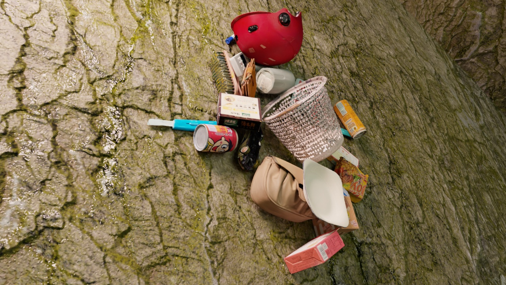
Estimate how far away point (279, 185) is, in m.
0.90
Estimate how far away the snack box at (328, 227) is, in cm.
100.9
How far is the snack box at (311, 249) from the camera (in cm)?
89.7
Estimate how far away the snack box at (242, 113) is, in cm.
94.8
